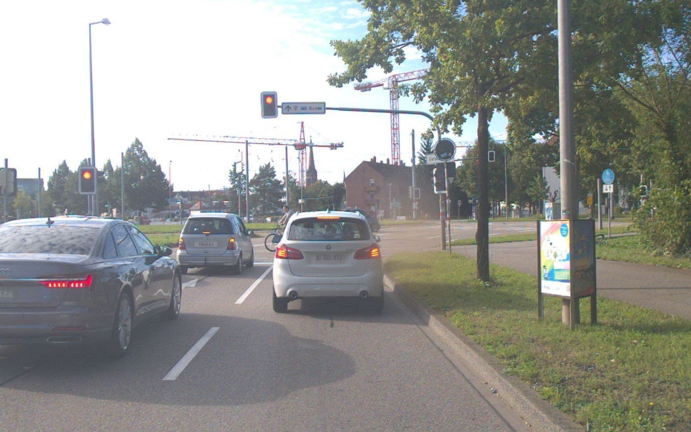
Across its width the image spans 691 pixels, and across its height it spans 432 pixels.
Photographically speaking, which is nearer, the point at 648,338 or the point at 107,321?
the point at 107,321

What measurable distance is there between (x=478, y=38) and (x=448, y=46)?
1.18 meters

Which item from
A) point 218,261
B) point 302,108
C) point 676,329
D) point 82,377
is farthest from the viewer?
point 302,108

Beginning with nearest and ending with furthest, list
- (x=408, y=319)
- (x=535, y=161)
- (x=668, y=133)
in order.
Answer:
(x=408, y=319) → (x=668, y=133) → (x=535, y=161)

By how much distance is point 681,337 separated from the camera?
299 inches

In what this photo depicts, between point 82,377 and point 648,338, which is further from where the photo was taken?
point 648,338

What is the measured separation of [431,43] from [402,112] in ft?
61.7

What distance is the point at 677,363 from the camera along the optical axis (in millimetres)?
6367

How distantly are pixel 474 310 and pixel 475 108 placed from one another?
479 cm

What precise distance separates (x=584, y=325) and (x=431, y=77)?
5535 millimetres

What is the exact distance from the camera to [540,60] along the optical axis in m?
12.0

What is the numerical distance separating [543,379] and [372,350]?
2.62m

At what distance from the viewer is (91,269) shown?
22.3 feet

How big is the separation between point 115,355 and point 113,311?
1.98ft

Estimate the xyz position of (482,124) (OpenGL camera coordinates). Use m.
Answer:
(2.55, 1.62, -13.33)

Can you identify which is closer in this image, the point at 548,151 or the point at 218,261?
the point at 218,261

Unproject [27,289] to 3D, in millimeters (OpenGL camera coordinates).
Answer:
(-2974, -660, -6633)

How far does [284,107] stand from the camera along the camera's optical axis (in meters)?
28.4

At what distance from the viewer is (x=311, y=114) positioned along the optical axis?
28622mm

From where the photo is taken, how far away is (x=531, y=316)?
9.27m

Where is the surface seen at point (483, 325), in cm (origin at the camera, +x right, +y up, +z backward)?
(170, -128, -882)

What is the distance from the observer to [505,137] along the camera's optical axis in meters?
38.1

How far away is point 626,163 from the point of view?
149ft
